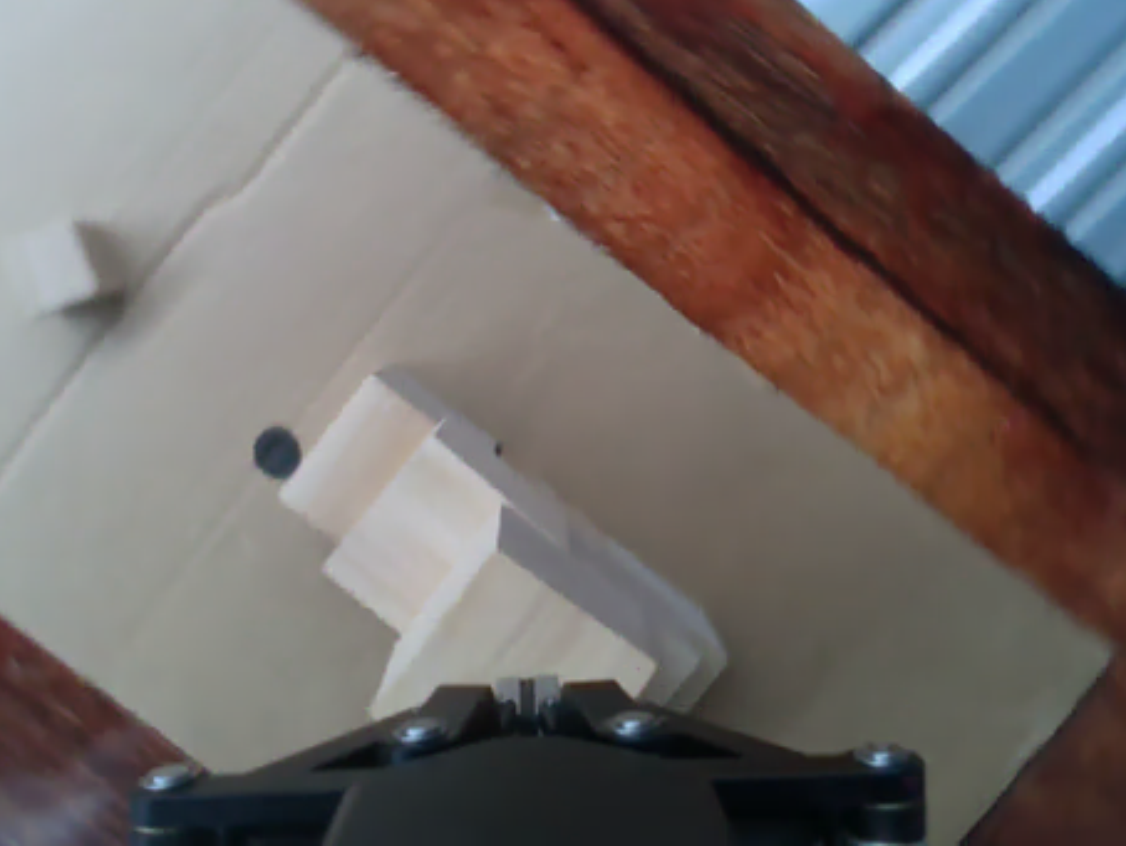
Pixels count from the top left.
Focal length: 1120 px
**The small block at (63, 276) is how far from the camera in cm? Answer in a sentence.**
The distance between the camera and the small block at (63, 276) comes out to 44.9 cm.

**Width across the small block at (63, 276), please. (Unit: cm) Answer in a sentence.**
To fit around the small block at (63, 276), the fingers should spread 3.4 cm.

